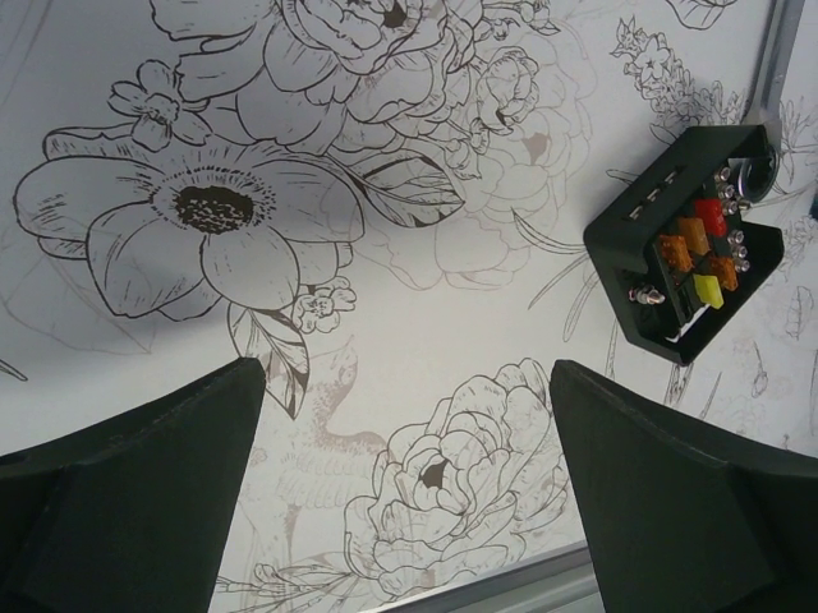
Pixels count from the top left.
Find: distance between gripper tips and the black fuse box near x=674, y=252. 0.150 metres
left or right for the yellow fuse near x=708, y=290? right
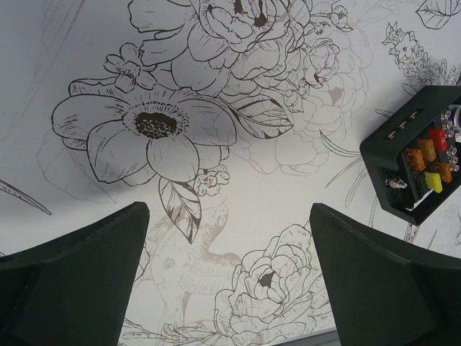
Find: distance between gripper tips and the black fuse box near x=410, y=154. 0.161 metres
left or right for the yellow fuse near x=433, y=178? right
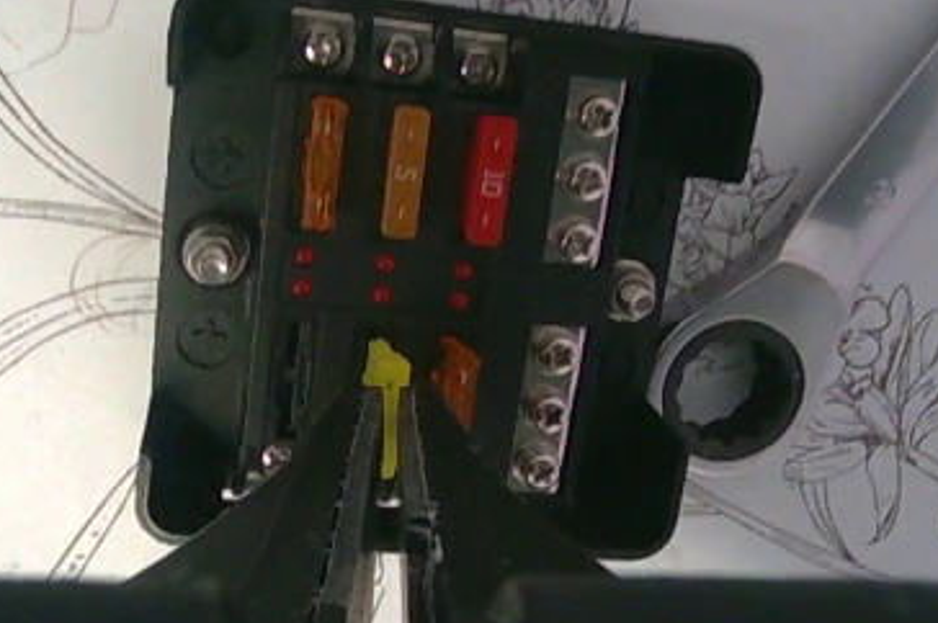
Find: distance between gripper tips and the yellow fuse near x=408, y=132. 0.042 metres
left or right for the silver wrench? right
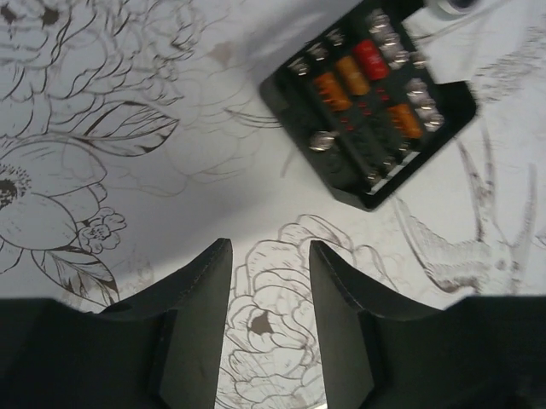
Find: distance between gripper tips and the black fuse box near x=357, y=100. 0.087 metres
